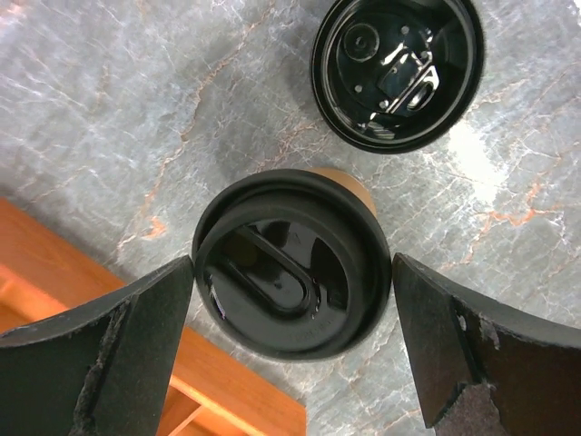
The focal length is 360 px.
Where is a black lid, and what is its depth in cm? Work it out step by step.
Position in the image: (293, 267)
Endpoints: (196, 277), (387, 252)
Span in the image = sqrt((387 - 196)^2 + (277 - 252)^2) = 193 px
True span: about 7.9 cm
Distance from the camera = focal length * true span / span in the image = 360 * 7.9 / 193 = 14.7 cm
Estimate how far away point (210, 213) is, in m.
0.148
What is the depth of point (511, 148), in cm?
22.5
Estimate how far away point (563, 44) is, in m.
0.203
